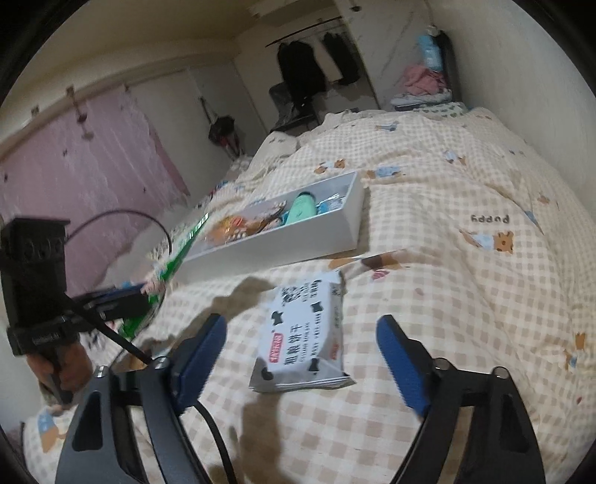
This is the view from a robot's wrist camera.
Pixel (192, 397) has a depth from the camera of 62 millimeters.
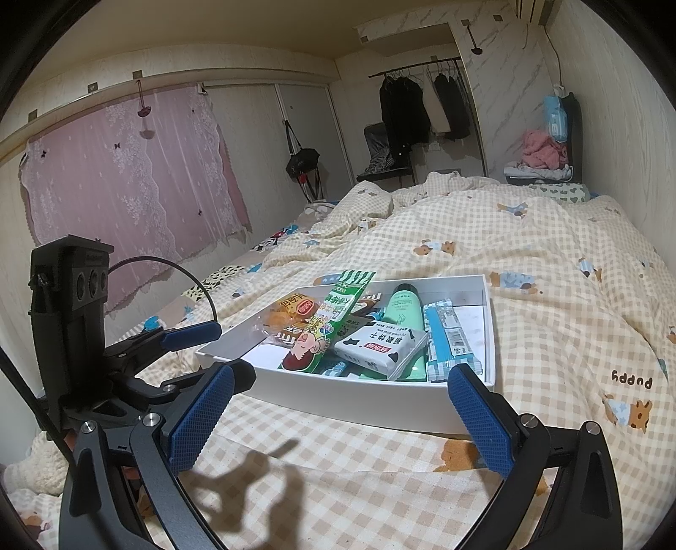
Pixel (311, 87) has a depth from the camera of 2061 millimeters.
